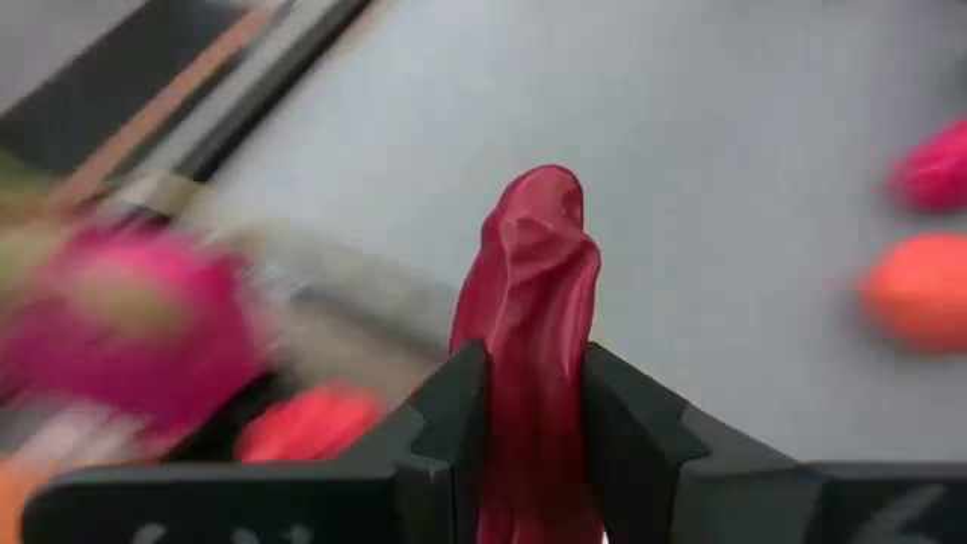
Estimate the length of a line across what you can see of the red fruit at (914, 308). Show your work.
Physical size ≈ 6.9 cm
Opposite edges: (914, 239), (914, 346)
Apparent size = 346 − 239 = 107 px
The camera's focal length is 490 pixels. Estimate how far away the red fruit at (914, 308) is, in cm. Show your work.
Distance = focal length × physical size ÷ apparent size = 490 × 6.9 ÷ 107 = 31.6 cm
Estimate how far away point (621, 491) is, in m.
0.077
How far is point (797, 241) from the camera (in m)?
0.383
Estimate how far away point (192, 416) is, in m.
0.232
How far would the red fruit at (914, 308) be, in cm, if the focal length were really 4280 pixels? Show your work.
Distance = focal length × physical size ÷ apparent size = 4280 × 6.9 ÷ 107 = 276.0 cm
